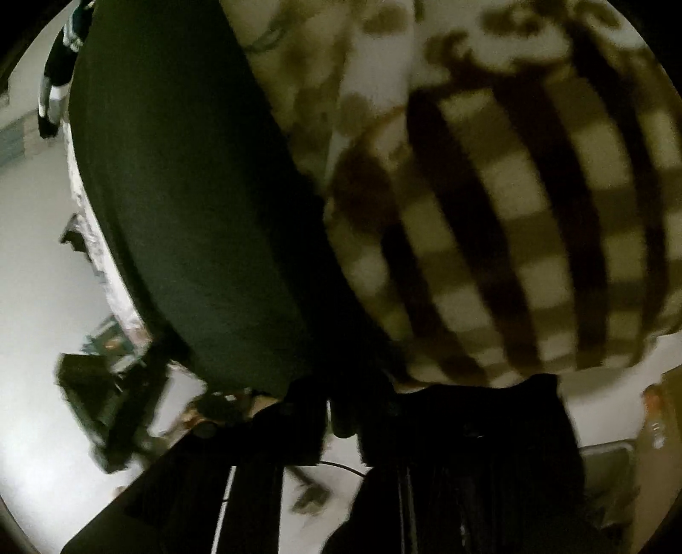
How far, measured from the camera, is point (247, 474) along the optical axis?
0.181ft
